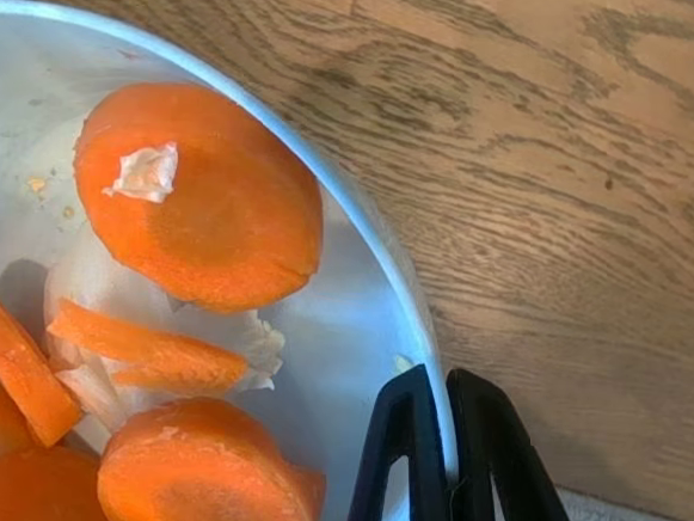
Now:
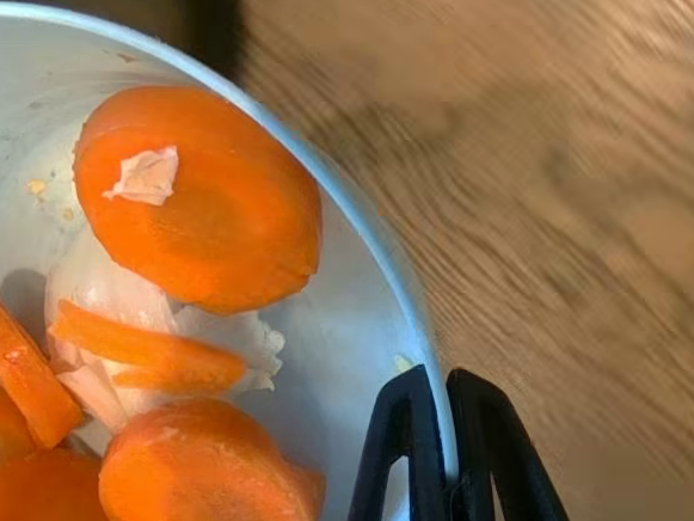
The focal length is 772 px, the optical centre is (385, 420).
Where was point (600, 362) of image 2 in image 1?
[509, 173]
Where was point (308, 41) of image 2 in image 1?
out of view
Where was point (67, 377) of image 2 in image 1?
moved
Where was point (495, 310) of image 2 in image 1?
[377, 149]
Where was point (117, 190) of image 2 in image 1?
moved
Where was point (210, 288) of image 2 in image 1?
moved
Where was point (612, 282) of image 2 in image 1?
[490, 76]
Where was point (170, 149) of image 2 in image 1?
moved
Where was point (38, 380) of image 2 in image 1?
moved
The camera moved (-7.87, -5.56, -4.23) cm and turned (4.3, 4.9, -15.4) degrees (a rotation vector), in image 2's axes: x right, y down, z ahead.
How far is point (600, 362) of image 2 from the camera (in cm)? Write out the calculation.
Same point in image 1: (509, 173)
Lens distortion: small
Corrected for the turn = (509, 173) rotated by (-4.3, -4.9, 15.4) degrees = (492, 269)
Parallax in x = 492 − 600 = -108 px
Pixels from centre = 492 − 385 = 107 px
Depth = (focal length × move right − pixels from centre × move ahead) / parallax = (772 × (-7.87) − 107 × (-4.23)) / (-108) = (-6075.64 − (-452.61)) / (-108) = -5623.03 / (-108) = 52.1 cm
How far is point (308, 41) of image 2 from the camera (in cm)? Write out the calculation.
Same point in image 1: out of view, so can't triangulate
Estimated depth ≈ 45.1 cm
